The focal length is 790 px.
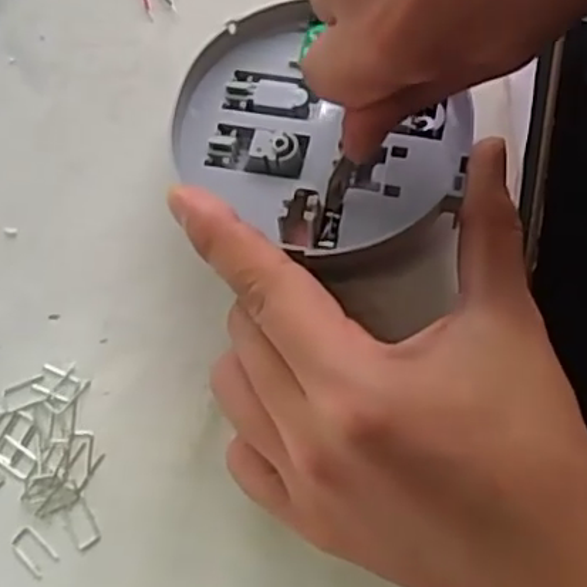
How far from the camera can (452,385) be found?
22.5 cm

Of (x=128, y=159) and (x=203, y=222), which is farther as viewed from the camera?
(x=128, y=159)

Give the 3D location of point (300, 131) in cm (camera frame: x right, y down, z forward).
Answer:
(0.3, -5.9, 28.0)

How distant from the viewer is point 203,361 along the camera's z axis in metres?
0.295

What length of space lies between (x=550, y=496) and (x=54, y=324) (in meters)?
0.179

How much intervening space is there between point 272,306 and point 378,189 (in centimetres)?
6.4

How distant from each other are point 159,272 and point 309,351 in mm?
93

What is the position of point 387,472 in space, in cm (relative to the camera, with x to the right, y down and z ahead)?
(2.6, 4.7, 22.2)

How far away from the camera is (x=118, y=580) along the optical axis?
284mm

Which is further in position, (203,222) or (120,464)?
(120,464)

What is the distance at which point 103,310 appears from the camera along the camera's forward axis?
297 mm

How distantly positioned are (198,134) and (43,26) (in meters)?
0.089

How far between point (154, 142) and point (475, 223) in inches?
5.05

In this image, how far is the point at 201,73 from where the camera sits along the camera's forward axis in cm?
29.0

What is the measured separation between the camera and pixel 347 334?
22.7 cm

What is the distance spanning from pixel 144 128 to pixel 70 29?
0.055 m

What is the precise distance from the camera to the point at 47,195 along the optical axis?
0.304m

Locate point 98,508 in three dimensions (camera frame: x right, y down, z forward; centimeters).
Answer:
(-6.5, 7.1, 28.7)

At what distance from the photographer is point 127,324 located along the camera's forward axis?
297 mm

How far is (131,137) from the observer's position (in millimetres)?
304

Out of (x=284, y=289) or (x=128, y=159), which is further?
(x=128, y=159)
